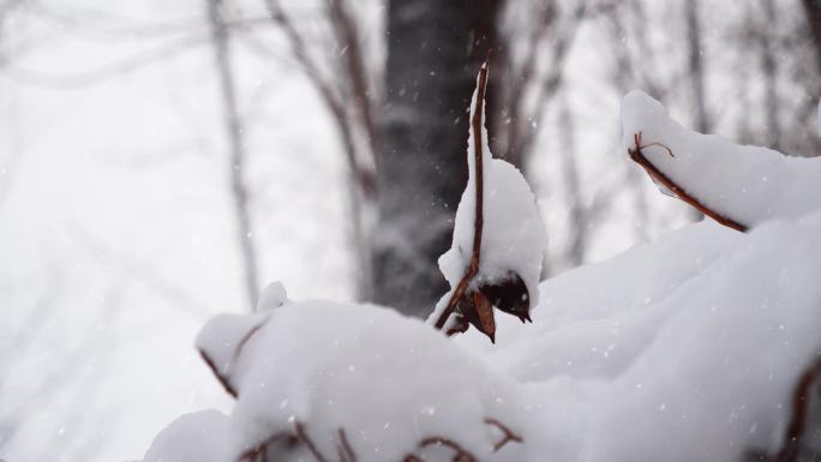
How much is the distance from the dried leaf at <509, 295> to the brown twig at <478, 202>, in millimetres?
47 mm
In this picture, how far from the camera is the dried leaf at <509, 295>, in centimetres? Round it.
55 cm
